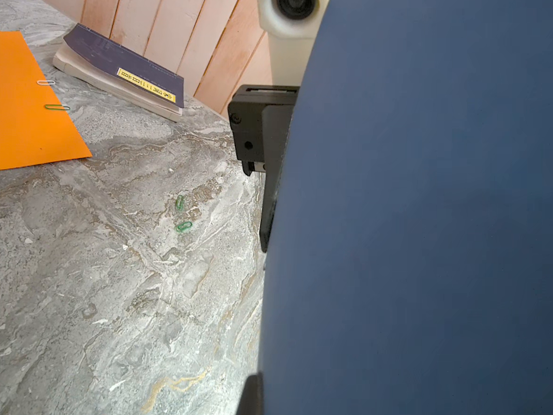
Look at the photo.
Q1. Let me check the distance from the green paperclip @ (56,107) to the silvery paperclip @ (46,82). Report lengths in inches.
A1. 1.7 inches

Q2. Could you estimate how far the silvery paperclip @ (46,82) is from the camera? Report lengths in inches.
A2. 15.7 inches

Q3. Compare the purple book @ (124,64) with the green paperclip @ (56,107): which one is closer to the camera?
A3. the green paperclip

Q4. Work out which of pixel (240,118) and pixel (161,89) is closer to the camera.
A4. pixel (240,118)

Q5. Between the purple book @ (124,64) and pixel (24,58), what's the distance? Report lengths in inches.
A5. 5.1 inches

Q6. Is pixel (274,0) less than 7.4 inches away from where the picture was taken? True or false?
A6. true

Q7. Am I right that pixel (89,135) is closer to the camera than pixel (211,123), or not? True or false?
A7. true

